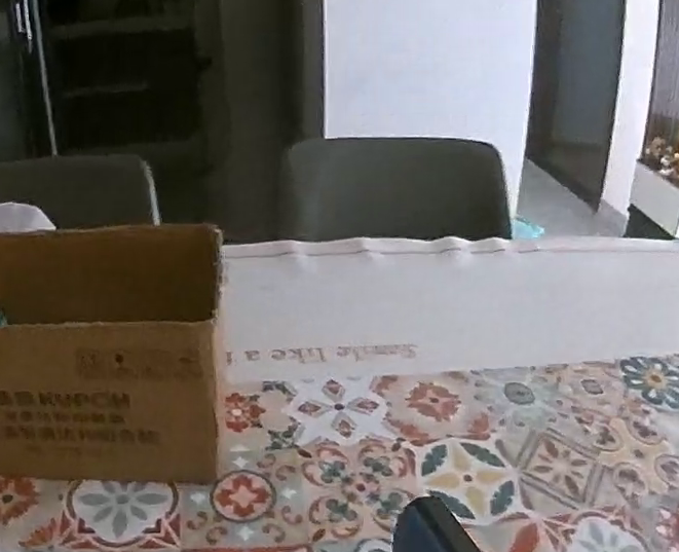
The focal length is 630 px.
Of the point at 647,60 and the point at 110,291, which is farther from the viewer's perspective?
the point at 647,60

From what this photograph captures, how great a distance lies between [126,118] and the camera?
5.764ft

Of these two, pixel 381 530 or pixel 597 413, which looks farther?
pixel 597 413

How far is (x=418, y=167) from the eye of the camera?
3.115 ft

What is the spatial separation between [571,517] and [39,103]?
1.598 metres

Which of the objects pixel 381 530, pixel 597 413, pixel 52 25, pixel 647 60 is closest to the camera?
pixel 381 530

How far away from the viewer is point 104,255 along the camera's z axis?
0.510m

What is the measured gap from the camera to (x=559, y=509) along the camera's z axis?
0.472 m

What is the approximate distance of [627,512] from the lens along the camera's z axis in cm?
47.1

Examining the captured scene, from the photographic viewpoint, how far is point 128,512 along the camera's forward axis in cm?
42.8

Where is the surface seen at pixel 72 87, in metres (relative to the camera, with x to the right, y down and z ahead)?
(-0.742, -0.562, 1.659)

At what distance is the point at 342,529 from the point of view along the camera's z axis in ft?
1.438

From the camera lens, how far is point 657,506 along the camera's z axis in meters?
0.477

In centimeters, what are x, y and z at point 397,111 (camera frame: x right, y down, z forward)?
(16.7, -43.6, 166.2)

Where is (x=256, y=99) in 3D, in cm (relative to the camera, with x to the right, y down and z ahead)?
(-22.7, -52.0, 180.8)

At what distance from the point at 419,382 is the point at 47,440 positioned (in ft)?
1.133

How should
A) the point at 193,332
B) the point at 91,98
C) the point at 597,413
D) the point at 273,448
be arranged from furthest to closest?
1. the point at 91,98
2. the point at 597,413
3. the point at 273,448
4. the point at 193,332

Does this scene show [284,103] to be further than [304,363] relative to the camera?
Yes

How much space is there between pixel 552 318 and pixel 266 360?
1.154ft

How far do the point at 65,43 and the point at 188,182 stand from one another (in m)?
0.567

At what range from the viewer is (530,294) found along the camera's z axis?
0.781m

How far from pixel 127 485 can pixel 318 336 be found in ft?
0.884

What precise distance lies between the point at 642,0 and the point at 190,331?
9.798 feet
